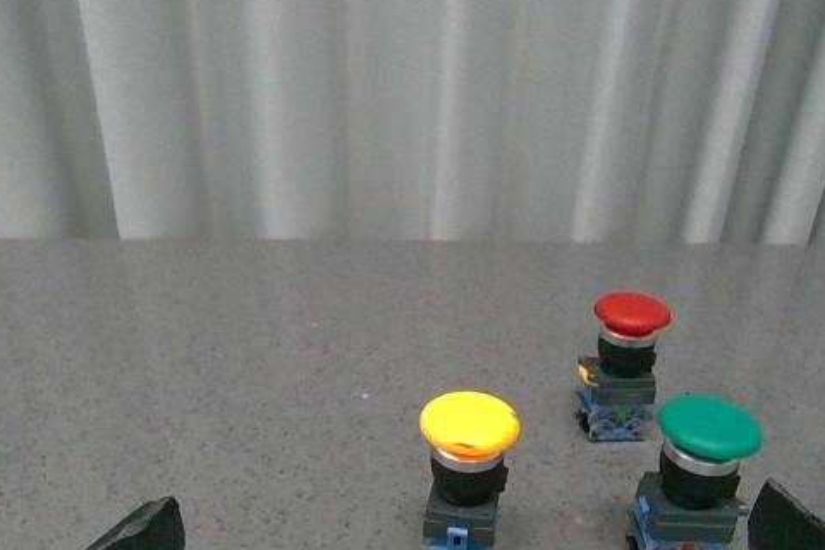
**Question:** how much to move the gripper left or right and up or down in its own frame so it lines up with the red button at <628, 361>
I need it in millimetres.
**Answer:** 114 mm right and 105 mm down

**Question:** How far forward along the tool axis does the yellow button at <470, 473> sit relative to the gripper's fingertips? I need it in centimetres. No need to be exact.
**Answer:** ~13 cm

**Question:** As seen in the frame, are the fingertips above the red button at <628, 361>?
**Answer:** no

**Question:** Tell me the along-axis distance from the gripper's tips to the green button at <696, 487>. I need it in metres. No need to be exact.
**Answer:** ~0.13 m

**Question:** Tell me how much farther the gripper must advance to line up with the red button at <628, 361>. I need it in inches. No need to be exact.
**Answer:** ~9 in

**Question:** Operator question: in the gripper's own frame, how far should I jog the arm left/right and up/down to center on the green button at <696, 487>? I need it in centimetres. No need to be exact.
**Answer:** 11 cm right and 10 cm down

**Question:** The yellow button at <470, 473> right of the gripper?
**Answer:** yes

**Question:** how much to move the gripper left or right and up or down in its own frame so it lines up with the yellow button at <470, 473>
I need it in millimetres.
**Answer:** 21 mm right and 95 mm down

